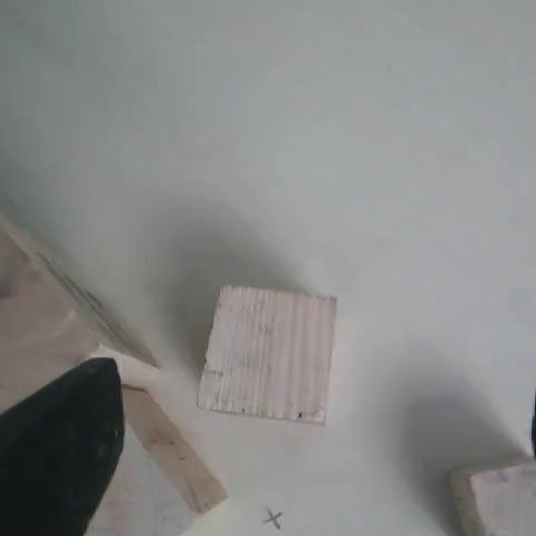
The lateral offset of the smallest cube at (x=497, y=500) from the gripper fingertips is 6.6 centimeters right.
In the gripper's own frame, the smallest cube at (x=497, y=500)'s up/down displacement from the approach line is 9.3 centimeters down.
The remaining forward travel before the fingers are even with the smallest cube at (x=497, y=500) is 6.2 centimeters.
